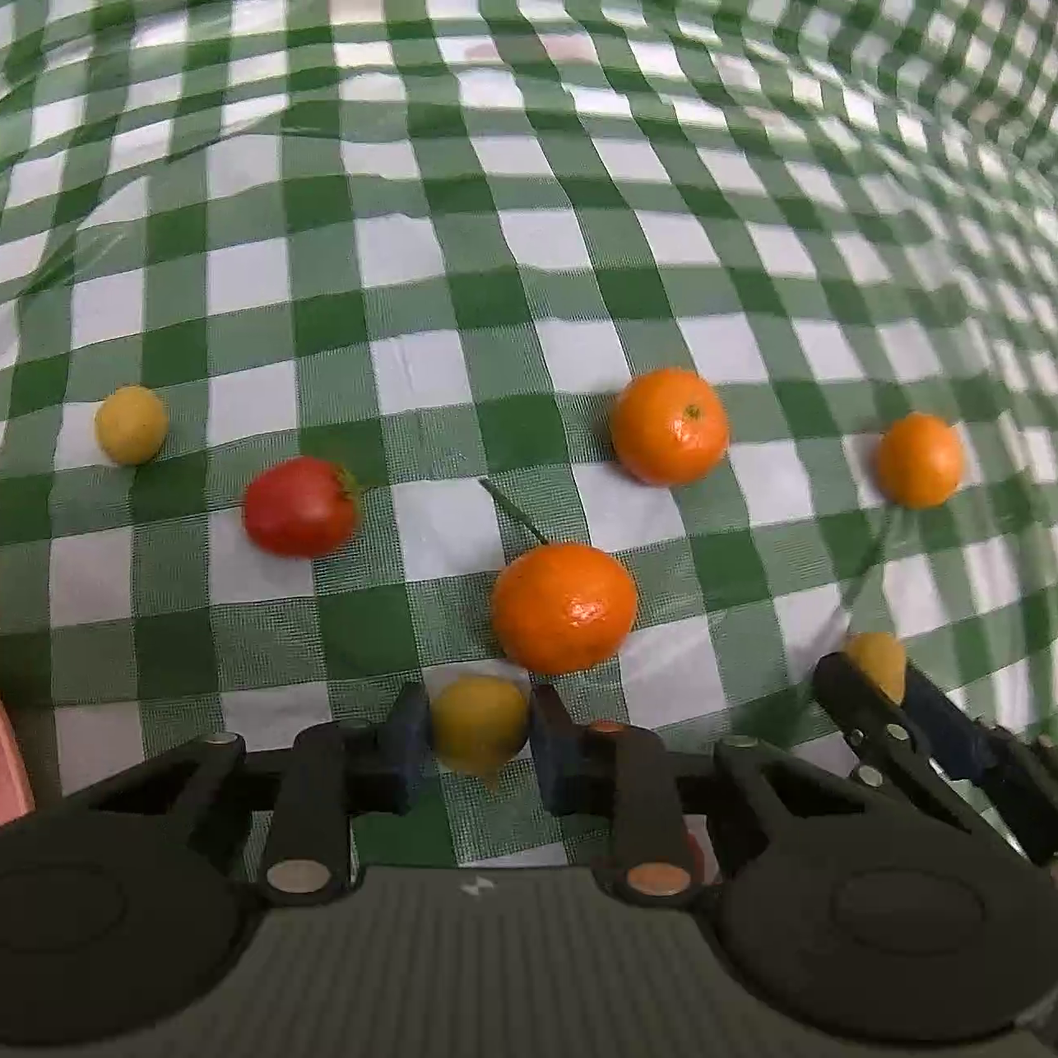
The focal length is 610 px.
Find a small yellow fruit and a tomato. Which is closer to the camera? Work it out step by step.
Small yellow fruit: pixel (480, 733), depth: about 13.1 cm
Tomato: pixel (301, 507), depth: about 16.9 cm
Comparison: 13.1 < 16.9
Answer: small yellow fruit
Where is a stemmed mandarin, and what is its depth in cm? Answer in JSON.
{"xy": [564, 607], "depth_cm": 15.9}
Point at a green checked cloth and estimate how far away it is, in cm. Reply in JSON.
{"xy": [416, 248], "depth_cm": 22.2}
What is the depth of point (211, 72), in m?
0.247
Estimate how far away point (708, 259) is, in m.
0.239
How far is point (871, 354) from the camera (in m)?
0.239
